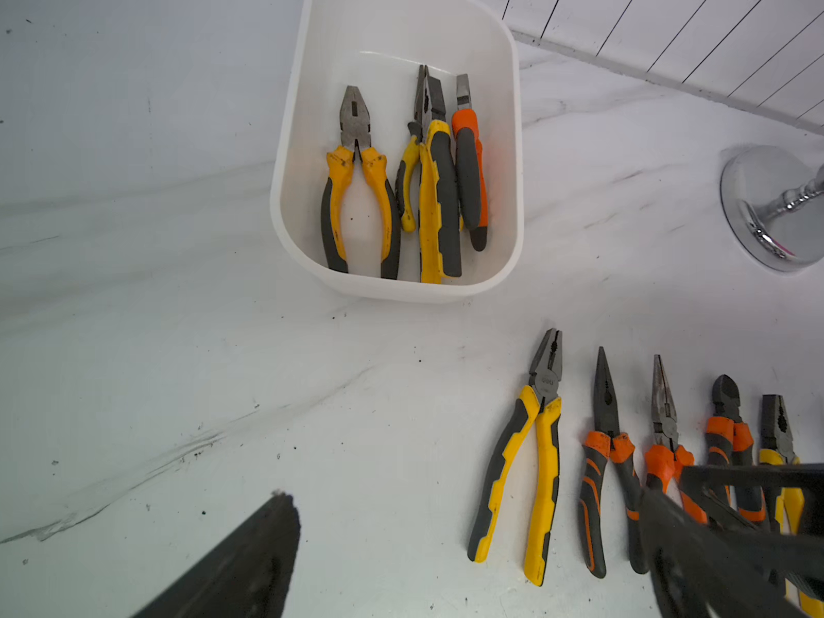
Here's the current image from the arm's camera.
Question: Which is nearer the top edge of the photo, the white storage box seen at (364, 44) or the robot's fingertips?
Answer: the white storage box seen at (364, 44)

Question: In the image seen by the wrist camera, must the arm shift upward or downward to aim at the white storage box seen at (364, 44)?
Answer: up

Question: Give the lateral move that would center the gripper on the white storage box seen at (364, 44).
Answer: left 3.3 inches

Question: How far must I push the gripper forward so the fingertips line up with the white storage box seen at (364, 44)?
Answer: roughly 12.6 inches

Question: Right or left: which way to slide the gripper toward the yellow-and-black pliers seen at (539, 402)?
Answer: right

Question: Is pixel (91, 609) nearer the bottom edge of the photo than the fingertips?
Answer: yes

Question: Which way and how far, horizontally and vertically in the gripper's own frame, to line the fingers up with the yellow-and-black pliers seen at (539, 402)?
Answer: right 2.5 inches and down 3.8 inches

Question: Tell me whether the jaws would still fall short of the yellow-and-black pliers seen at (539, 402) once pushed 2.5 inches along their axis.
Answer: yes

